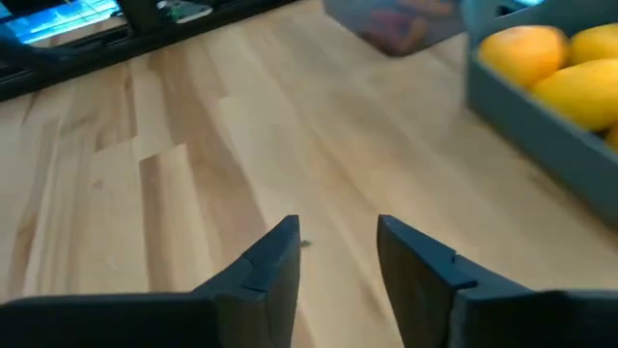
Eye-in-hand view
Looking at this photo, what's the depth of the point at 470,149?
Maybe 0.242 m.

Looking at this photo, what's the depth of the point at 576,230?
Maybe 0.190 m.

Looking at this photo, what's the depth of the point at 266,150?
Maybe 0.275 m.

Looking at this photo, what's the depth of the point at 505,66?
Maybe 0.229 m.

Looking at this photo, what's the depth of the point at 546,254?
Maybe 0.184 m.

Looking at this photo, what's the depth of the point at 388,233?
Maybe 0.091 m.

